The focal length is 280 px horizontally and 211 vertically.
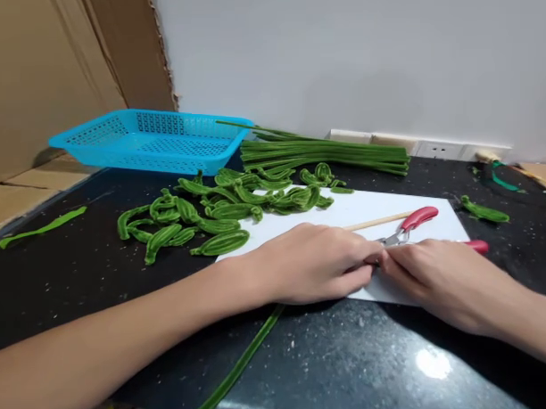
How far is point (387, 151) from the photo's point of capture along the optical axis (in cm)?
46.7

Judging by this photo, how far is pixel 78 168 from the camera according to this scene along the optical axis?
1.612 ft

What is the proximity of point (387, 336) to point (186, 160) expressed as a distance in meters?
0.416

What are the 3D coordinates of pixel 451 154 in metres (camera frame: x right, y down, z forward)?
(0.357, -0.131, 0.507)

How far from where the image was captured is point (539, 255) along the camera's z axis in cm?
32.6

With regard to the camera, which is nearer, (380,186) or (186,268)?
(186,268)

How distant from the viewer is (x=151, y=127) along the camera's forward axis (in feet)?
1.907

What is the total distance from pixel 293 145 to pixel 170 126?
27.4 centimetres

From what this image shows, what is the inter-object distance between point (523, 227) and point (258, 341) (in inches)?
15.04

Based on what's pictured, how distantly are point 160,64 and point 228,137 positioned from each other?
0.206 metres

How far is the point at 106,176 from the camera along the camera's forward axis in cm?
47.8

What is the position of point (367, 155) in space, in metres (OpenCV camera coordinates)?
(0.170, -0.114, 0.471)

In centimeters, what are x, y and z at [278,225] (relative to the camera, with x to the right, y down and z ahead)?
(1.0, 3.3, 38.2)

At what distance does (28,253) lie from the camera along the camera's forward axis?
358mm

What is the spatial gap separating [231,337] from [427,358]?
162mm

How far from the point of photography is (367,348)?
0.846 feet

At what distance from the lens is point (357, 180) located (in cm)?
45.2

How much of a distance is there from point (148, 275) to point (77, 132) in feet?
1.221

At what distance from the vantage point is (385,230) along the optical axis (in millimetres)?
356
